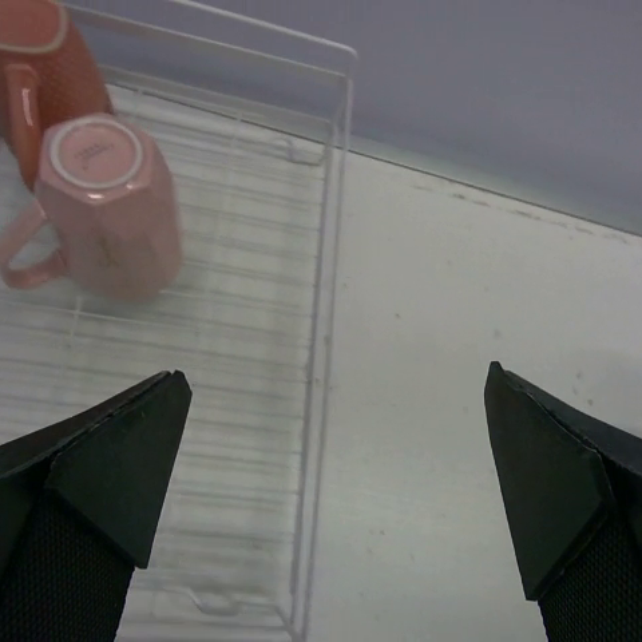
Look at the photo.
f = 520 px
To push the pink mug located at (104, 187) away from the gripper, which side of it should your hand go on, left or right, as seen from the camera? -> Right.
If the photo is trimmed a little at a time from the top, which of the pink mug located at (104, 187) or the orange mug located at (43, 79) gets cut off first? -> The orange mug.
